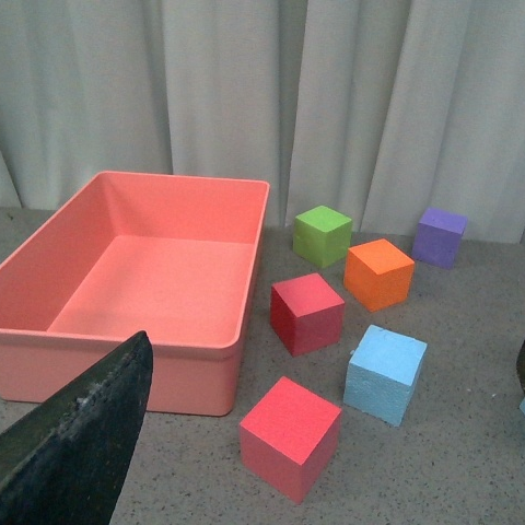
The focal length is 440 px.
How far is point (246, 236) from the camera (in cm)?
65.5
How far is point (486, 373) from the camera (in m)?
0.474
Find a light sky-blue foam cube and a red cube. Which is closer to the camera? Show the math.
Light sky-blue foam cube: at (385, 363), depth ≈ 39.7 cm
Red cube: at (307, 308), depth ≈ 45.8 cm
Compare the depths: 39.7 < 45.8
Closer to the camera: light sky-blue foam cube
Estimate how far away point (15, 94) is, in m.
0.644
